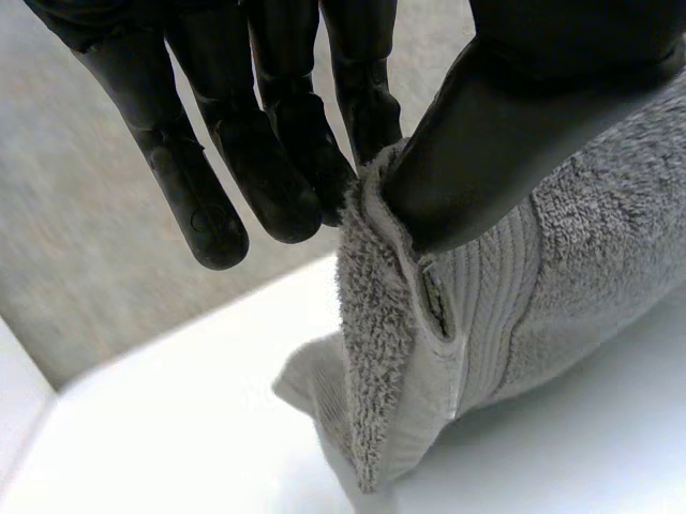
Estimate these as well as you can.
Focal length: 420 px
From the camera's point of view, which is nearer: the point at <102, 94> or the point at <160, 437>?
A) the point at <160, 437>
B) the point at <102, 94>
Answer: A
The point at <13, 221> or the point at <185, 321>, which one's closer?
A) the point at <185, 321>
B) the point at <13, 221>
Answer: B
Could you tell me how far apart the point at <160, 437> and the point at <13, 221> really are?
A) 9.0 in
B) 5.3 in
C) 15.4 in
Answer: C
Would you say the point at <33, 336> lies more than 40 in from where the camera is?
A) Yes
B) No
Answer: B
I want to know how far the point at <291, 288> is from the camera.
A) 27.3 in
B) 13.6 in
Answer: A
